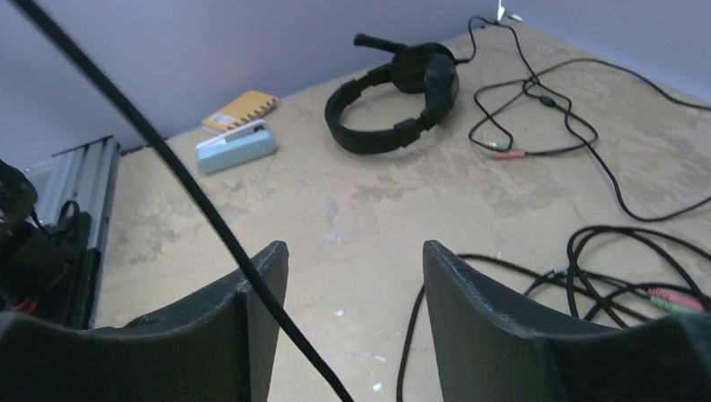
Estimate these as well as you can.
Prompt: Need the farther of point [319, 389] and point [380, 68] from the camera.
Response: point [380, 68]

Prompt: How far would I have to move to get from point [241, 380] to point [319, 389] in a straight line? [cm]
Response: 22.6 centimetres

Prompt: In this picture, how far from the camera is point [441, 256]? [cm]
Response: 12.0 centimetres

Prompt: Q: distance between point [441, 256] and point [448, 261]? [cm]
Response: 0.4 centimetres

Prompt: What's the depth of point [499, 54] in this frame? [cm]
Response: 60.6 centimetres

Prompt: How far off is point [274, 144] from whoever took this picture? [cm]
Response: 52.1 centimetres

